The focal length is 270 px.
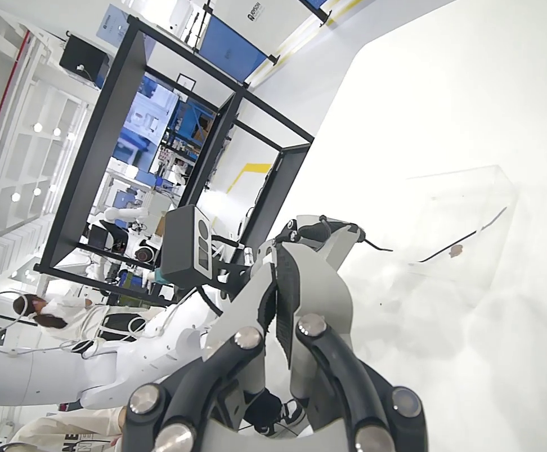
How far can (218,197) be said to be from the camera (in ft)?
12.227

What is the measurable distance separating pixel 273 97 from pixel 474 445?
11.708 ft

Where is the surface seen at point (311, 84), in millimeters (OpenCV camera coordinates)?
(331, -1245, 2483)

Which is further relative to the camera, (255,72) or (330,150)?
(255,72)

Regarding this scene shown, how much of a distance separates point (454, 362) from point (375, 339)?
0.087m

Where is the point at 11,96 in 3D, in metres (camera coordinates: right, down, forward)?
(-3.287, -1.628, 3.404)

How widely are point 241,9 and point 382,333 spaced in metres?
3.925

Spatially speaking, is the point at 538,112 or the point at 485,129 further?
the point at 485,129

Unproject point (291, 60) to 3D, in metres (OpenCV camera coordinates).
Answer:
(0.209, -1.971, 3.354)

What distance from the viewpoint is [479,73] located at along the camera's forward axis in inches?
12.47

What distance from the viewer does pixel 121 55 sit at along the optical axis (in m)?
0.784

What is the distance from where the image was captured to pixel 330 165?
20.43 inches

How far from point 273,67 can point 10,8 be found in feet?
10.127

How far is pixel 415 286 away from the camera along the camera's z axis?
0.278 m

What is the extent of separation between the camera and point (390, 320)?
0.936 ft

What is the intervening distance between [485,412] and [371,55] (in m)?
0.617

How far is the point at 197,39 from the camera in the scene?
4.103 meters

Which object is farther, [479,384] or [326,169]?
[326,169]

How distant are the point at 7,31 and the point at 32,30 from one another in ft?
0.969

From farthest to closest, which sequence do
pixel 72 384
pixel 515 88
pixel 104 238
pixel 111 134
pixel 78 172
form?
pixel 104 238 > pixel 111 134 > pixel 78 172 > pixel 72 384 > pixel 515 88

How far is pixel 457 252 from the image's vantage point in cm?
25.5

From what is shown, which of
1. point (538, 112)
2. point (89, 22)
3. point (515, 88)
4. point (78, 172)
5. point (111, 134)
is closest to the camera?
point (538, 112)

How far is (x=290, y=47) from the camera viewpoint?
339.9cm
